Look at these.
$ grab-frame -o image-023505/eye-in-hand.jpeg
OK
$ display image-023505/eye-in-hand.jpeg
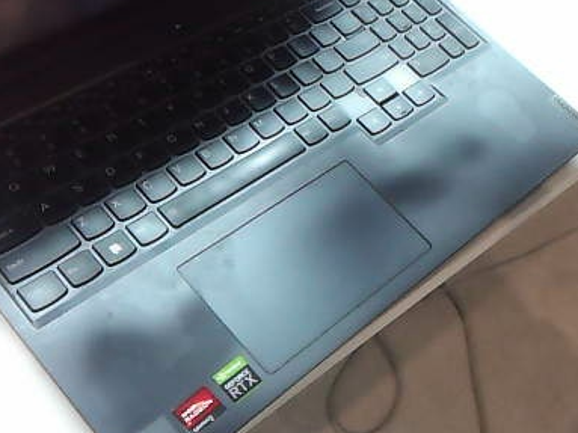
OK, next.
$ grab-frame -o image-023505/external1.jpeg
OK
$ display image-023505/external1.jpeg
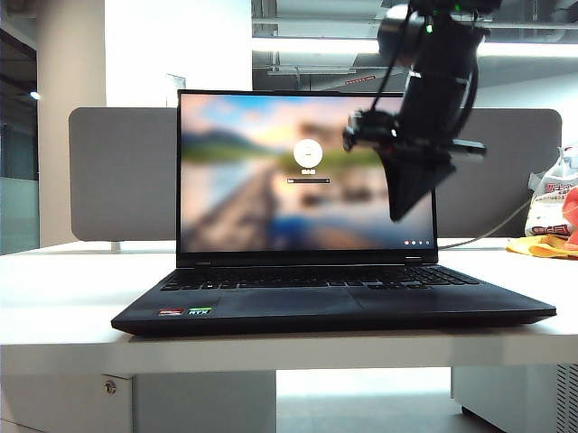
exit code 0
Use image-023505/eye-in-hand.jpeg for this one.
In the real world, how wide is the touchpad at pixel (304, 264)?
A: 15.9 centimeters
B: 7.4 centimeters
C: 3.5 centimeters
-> B
